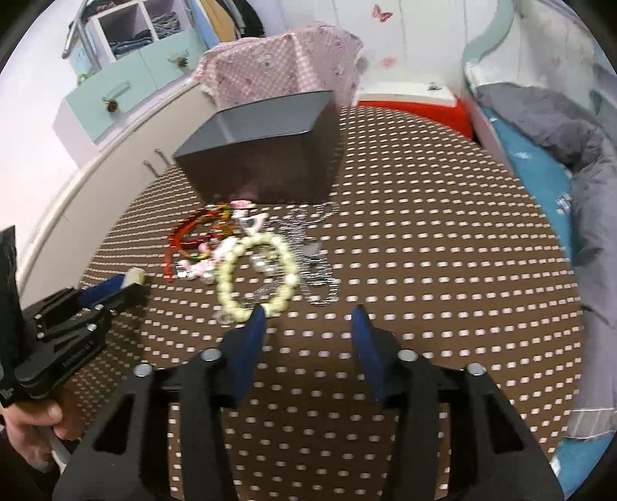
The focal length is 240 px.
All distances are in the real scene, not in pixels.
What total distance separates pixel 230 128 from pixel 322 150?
0.296 ft

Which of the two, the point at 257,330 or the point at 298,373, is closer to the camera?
the point at 257,330

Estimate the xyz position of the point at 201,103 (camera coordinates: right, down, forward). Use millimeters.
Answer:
(-457, -644, 816)

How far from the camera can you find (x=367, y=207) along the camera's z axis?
184mm

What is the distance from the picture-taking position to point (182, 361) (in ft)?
0.465

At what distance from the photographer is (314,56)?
70.3 centimetres

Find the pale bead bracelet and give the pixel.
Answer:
[255, 274]

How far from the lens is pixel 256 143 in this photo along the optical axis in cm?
15.7

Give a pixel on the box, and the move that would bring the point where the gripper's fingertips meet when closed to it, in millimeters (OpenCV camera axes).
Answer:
(262, 154), offset (-34, -108, 36)

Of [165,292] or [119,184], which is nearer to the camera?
[165,292]

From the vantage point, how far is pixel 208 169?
0.191m

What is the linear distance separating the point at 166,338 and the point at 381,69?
65.15 inches

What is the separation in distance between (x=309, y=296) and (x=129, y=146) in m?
0.831

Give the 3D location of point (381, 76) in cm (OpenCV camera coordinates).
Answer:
(47.4, -111.6, 116.2)

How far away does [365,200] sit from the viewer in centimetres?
18.9

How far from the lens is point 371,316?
0.135m

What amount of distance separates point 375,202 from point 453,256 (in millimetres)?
77

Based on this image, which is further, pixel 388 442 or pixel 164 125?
pixel 164 125

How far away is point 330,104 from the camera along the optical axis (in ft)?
0.573
